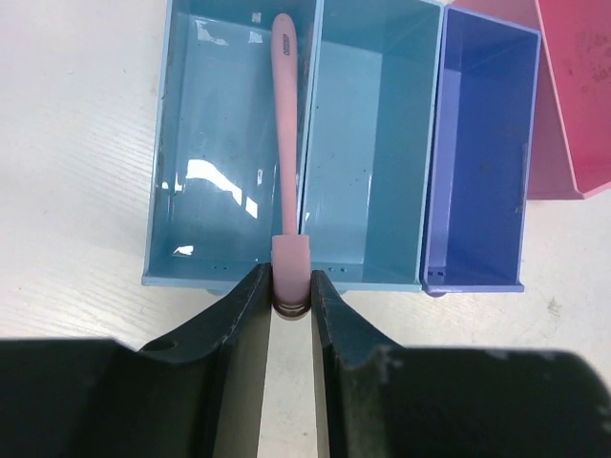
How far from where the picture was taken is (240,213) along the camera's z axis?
255 millimetres

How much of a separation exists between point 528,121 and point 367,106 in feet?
0.349

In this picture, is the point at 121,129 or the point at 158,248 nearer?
the point at 158,248

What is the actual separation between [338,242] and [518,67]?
0.542 feet

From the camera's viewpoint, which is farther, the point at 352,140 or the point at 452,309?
the point at 452,309

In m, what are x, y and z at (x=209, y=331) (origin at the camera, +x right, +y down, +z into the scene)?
(-0.021, 0.022, 0.083)

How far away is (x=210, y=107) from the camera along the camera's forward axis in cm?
24.5

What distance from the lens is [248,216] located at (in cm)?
25.6

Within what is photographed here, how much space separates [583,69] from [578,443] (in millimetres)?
346

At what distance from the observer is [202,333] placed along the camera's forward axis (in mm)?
82

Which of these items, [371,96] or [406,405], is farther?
[371,96]

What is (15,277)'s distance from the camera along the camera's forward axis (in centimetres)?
22.5

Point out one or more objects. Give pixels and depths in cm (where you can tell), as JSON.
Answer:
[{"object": "light blue bin", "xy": [235, 272]}, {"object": "violet-blue bin", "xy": [477, 153], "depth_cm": 27.6}, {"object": "pink toothbrush", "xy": [284, 135]}, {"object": "pink bin", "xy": [578, 86], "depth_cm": 28.8}]

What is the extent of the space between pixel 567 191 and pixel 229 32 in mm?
253

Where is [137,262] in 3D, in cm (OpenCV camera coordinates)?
(-10.8, 1.9, 24.4)

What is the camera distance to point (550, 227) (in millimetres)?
339

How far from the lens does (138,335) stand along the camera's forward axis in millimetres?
247

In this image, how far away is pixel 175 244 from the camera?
0.800 ft
